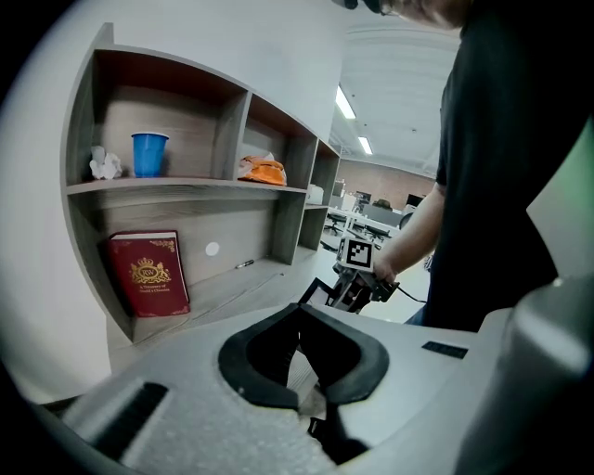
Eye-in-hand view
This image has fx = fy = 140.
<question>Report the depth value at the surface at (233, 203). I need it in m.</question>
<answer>0.436 meters</answer>
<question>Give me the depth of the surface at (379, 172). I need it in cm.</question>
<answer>424.4 centimeters</answer>
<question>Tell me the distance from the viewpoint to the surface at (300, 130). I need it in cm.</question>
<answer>41.4 centimeters</answer>
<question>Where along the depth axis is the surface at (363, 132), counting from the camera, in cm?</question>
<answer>315.9 centimeters</answer>
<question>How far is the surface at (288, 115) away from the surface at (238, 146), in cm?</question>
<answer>18.5 centimeters</answer>
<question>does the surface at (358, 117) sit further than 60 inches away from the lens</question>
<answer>yes</answer>
